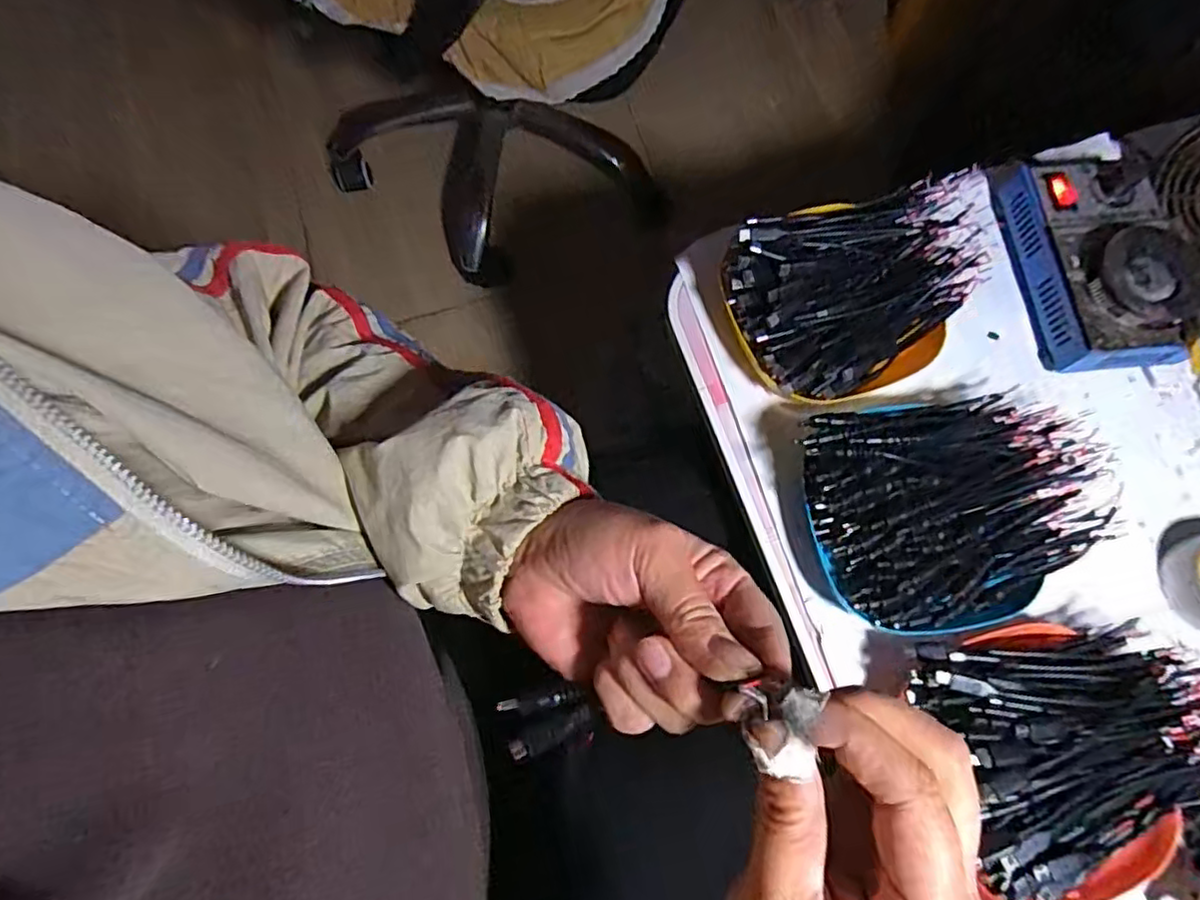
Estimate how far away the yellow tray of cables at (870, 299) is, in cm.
44.3
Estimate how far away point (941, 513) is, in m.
0.37
